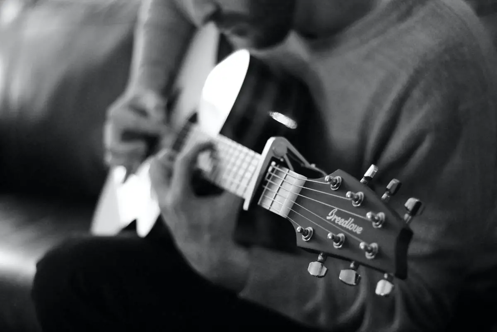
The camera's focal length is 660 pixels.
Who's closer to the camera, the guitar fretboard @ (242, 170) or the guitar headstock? the guitar headstock
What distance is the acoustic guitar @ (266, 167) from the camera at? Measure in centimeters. 89.9 cm
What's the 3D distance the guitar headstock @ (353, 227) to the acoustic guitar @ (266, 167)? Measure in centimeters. 15.7 cm
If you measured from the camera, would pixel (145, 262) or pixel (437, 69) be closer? pixel (437, 69)
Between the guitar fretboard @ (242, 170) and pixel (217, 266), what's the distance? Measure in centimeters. 14.9 cm
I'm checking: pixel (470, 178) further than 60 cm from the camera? yep
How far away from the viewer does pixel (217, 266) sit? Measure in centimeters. 97.0 cm
